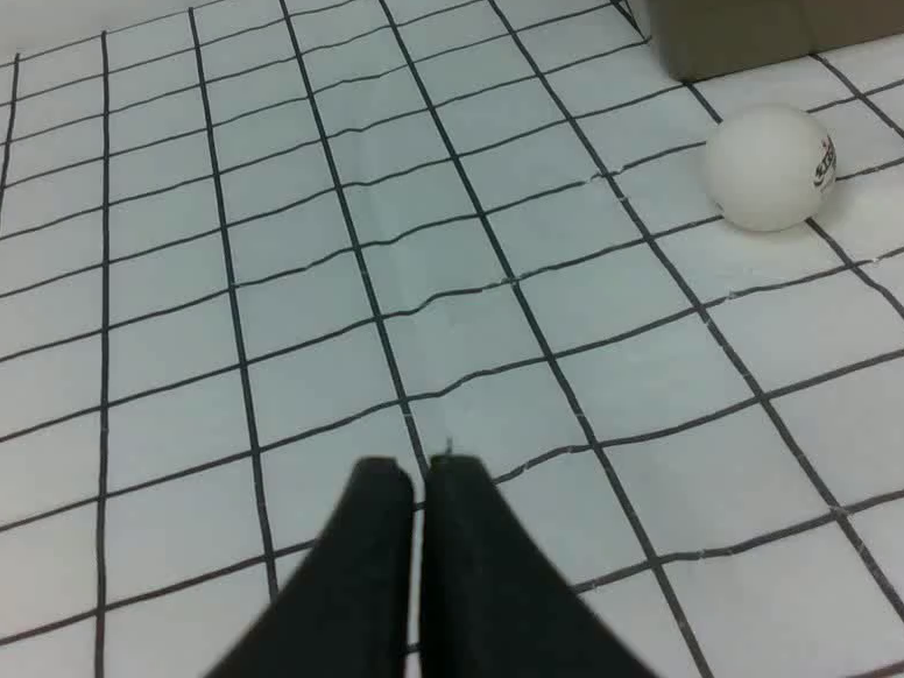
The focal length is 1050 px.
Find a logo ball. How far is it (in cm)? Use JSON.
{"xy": [769, 167], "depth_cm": 32.3}
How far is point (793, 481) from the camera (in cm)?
27.0
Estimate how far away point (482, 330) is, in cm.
32.9
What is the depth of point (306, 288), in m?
0.358
